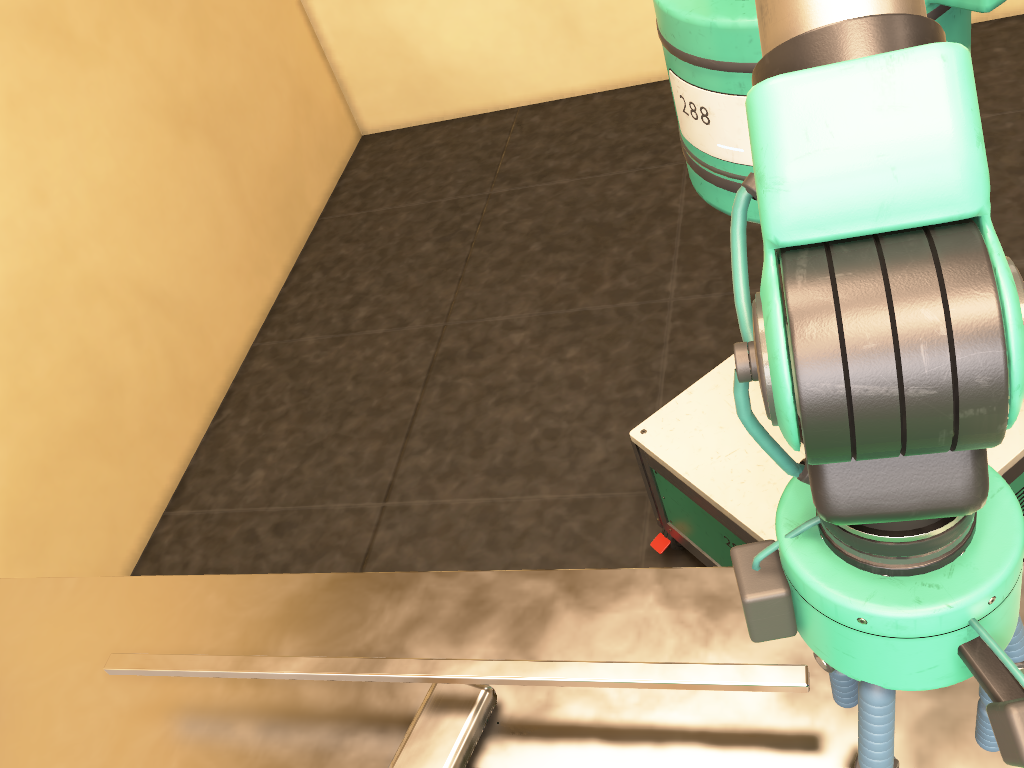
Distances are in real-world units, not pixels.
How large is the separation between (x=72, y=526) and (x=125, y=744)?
1.49 metres

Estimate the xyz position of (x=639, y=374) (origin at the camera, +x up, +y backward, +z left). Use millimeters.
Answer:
(22, -2240, -291)

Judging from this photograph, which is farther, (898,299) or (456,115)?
(456,115)

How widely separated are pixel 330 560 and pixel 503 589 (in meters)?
1.41

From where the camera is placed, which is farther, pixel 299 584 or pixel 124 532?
pixel 124 532

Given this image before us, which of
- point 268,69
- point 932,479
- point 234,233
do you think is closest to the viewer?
point 932,479

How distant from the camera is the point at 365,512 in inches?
86.14

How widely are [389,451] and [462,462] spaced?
0.665 feet

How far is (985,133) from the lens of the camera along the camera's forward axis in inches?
97.89

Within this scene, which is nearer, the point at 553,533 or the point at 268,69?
the point at 553,533

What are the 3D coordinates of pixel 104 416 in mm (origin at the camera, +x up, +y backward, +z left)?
(-74, -2233, 927)

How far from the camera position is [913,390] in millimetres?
321

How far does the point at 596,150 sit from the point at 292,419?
1.24m

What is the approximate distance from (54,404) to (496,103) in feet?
6.06

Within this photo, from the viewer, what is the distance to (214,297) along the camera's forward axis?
2.65 meters

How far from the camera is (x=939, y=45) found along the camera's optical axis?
1.069 feet

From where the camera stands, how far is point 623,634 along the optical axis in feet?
2.34

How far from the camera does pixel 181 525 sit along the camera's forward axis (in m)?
2.34

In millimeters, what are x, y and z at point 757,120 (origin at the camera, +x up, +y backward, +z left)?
(93, -345, -86)

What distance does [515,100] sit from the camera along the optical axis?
3.32m

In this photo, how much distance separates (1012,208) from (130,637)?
7.019 ft

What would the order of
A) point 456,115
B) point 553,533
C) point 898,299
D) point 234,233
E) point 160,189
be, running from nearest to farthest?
1. point 898,299
2. point 553,533
3. point 160,189
4. point 234,233
5. point 456,115

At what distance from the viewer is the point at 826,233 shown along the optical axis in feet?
1.12
